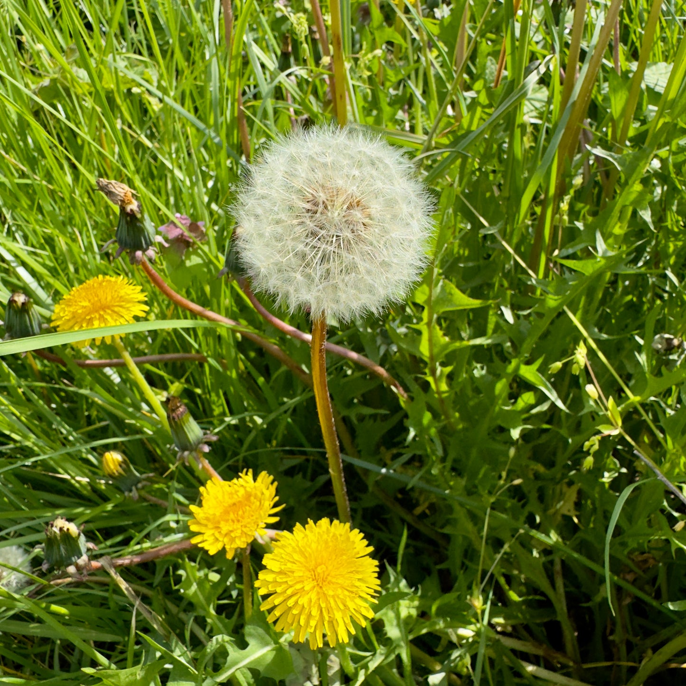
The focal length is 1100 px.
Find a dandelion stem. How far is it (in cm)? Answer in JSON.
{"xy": [327, 415], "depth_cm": 32.6}
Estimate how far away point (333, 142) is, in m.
0.335
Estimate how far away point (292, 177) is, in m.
0.327
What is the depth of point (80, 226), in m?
0.439
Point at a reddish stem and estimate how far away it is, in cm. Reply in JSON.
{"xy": [121, 362], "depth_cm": 38.1}
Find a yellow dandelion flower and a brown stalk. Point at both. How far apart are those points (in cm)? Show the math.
Yellow dandelion flower: pixel (320, 582), depth: about 31.0 cm
Brown stalk: pixel (143, 558), depth: about 33.7 cm
Offset across the image: about 5.5 cm
Depth offset = 33.7 - 31.0 = 2.7 cm
Straight-line distance = sqrt(offset across the image^2 + depth offset^2) = sqrt(5.5^2 + 2.7^2) = 6.1 cm
